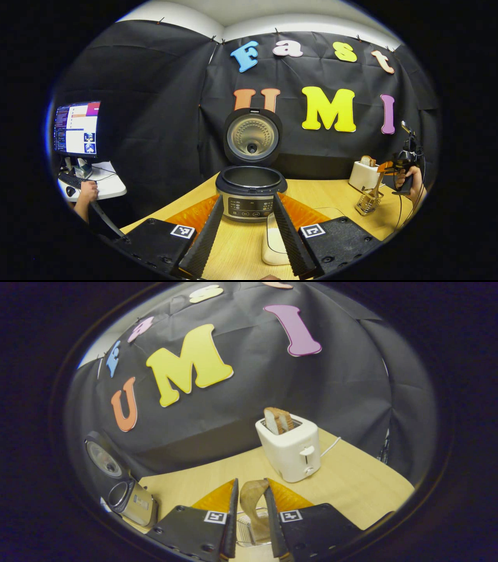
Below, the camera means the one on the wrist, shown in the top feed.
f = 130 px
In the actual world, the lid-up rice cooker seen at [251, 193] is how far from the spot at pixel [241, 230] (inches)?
5.4
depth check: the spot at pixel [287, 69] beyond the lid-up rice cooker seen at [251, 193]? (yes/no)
yes
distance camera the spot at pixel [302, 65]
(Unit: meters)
0.666
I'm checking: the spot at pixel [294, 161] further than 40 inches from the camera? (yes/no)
no
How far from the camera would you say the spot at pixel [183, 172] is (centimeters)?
82.1
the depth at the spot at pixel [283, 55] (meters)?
0.713
